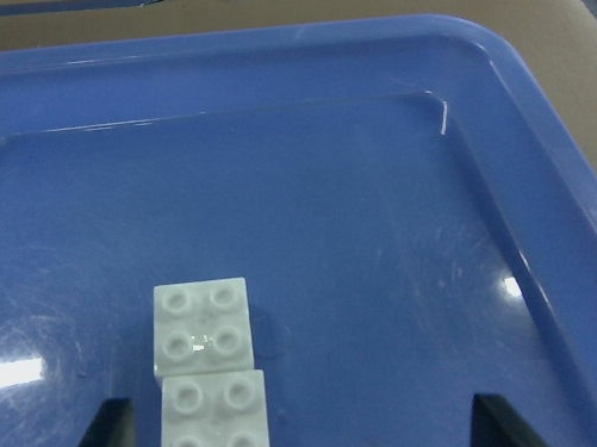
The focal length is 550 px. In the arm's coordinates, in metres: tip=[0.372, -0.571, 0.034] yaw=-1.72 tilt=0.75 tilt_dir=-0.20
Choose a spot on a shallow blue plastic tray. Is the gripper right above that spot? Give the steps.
Shallow blue plastic tray: at (427, 240)
Going straight down, the gripper lands at: (291, 437)
Error right in the picture ≈ 0.059 m
Error up in the picture ≈ 0.077 m
Picture right, in the arm's axes = (cos(yaw), sin(yaw)) = (cos(-1.72), sin(-1.72)) = (-0.149, -0.989)
Picture up, in the arm's axes = (-sin(yaw), cos(yaw)) = (0.989, -0.149)
Move = error right * picture right + error up * picture up = 0.059 * (-0.149, -0.989) + 0.077 * (0.989, -0.149) = (0.067, -0.070) m
Target = tip + move = (0.372, -0.571) + (0.067, -0.070) = (0.439, -0.641) m
Distance to move = sqrt(0.067^2 + (-0.070)^2) = 0.097 m
Lined up (within 0.02 m)? 0.097 >= 0.02, so no
